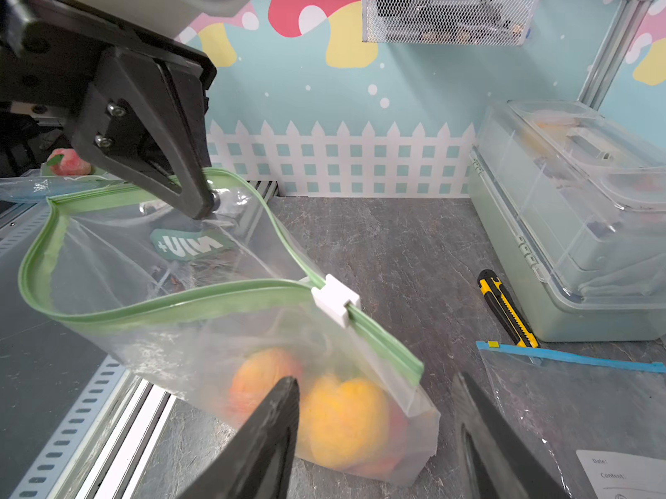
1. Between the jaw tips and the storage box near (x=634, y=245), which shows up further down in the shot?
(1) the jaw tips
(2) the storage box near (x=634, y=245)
1
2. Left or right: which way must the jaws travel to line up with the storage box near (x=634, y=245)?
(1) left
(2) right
2
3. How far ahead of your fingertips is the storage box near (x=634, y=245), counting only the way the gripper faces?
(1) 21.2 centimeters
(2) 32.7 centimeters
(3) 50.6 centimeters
1
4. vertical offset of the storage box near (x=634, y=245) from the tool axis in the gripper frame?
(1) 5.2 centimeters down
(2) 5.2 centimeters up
1
